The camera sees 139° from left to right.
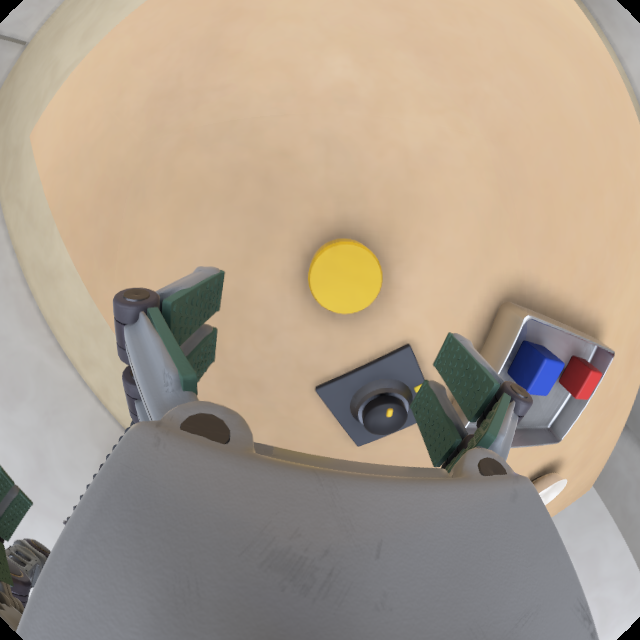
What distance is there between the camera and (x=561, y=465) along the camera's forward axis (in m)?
0.39

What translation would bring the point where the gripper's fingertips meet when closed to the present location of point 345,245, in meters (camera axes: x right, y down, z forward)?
(0.015, -0.070, 0.063)

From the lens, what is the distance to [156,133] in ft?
0.58

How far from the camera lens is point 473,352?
0.339 ft

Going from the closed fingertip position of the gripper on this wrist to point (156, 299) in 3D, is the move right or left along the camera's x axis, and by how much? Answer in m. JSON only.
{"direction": "left", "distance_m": 0.054}

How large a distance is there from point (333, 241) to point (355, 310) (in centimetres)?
5.9

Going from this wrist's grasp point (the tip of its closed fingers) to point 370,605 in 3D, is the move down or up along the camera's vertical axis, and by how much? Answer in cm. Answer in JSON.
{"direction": "down", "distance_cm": 1.7}

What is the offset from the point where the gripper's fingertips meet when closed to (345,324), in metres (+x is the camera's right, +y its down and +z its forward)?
(0.020, -0.009, 0.121)

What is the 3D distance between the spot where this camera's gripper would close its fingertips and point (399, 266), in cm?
13.4

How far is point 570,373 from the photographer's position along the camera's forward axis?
0.25 metres

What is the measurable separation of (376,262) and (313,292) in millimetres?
55

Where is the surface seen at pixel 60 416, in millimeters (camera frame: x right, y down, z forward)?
(-1668, 620, 1016)

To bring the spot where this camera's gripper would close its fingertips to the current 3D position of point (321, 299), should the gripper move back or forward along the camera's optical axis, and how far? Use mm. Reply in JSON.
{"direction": "forward", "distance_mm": 80}

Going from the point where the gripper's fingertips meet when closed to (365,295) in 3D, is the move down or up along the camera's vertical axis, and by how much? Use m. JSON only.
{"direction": "up", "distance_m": 0.033}

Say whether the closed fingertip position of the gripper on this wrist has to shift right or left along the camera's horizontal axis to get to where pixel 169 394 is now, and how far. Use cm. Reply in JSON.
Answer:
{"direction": "left", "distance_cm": 3.5}

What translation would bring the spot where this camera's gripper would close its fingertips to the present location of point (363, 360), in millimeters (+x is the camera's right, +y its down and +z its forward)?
(40, 28, 136)

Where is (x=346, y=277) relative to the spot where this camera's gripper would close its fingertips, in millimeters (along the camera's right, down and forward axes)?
(16, -47, 73)

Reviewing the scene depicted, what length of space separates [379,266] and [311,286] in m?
0.06

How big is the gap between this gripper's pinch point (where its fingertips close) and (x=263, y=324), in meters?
0.14

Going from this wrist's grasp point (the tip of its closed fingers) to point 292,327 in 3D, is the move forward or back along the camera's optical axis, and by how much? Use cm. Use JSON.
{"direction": "forward", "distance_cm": 12.4}
